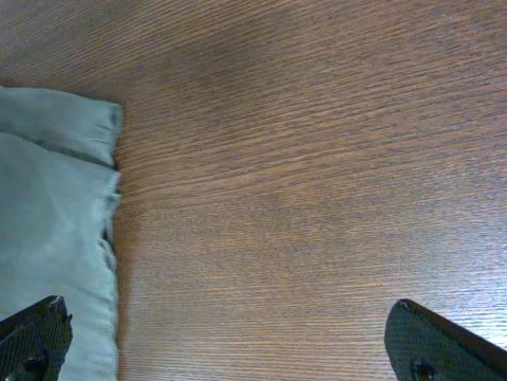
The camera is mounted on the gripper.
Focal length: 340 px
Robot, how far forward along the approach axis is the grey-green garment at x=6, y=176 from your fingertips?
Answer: 7.2 in.
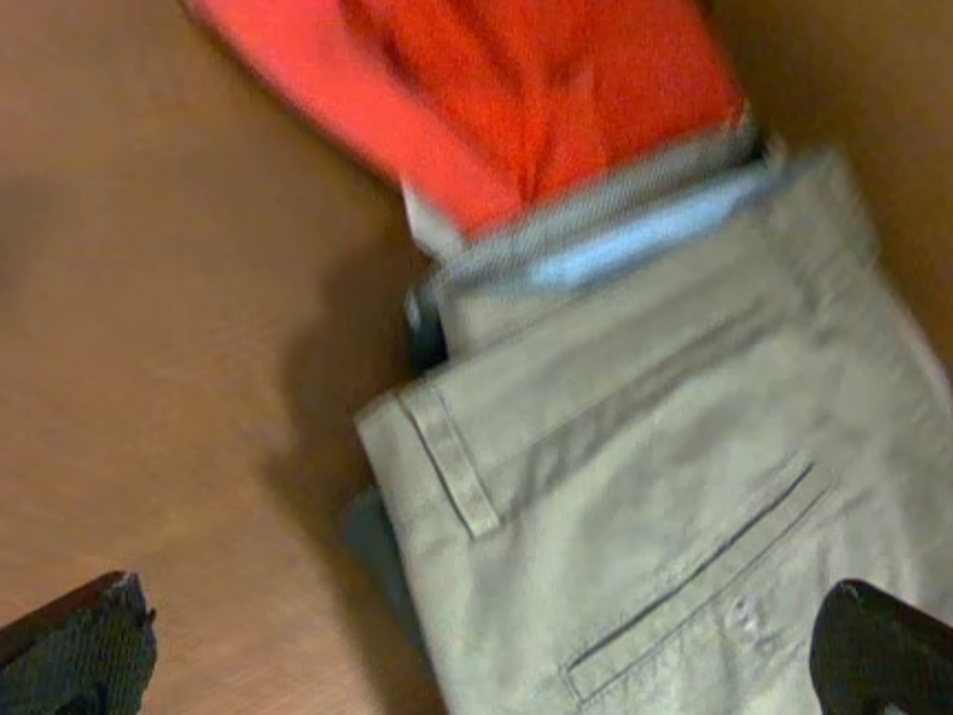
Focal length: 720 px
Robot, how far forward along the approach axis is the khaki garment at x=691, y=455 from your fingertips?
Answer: 6.3 in.
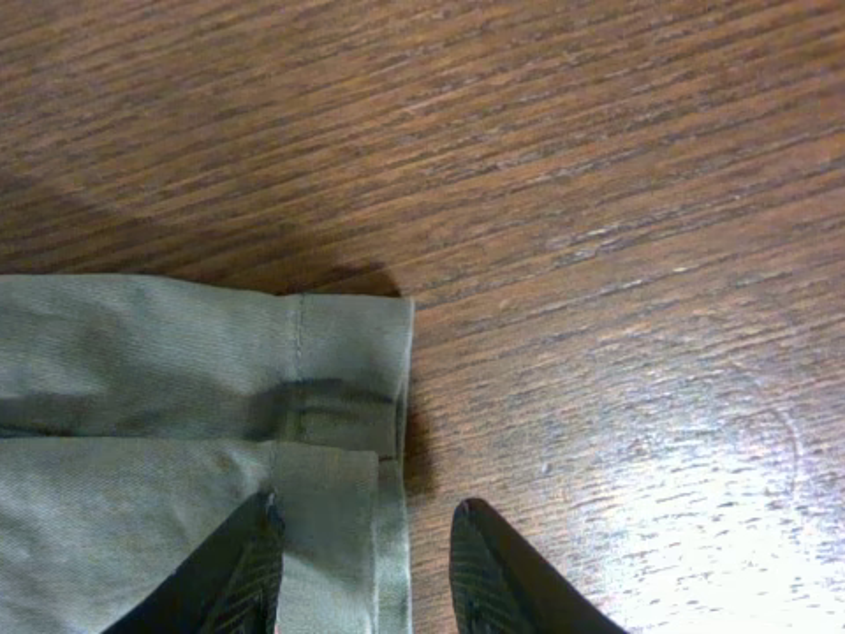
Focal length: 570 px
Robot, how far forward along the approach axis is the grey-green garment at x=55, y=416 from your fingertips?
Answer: 0.6 in.
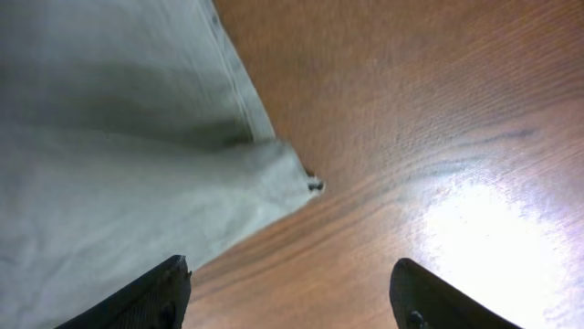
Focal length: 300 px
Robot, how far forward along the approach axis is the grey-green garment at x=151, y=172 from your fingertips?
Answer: 3.7 in.
